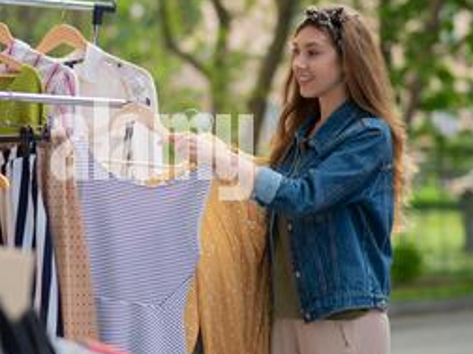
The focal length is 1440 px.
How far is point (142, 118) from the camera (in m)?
4.270
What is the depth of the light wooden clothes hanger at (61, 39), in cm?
499.2
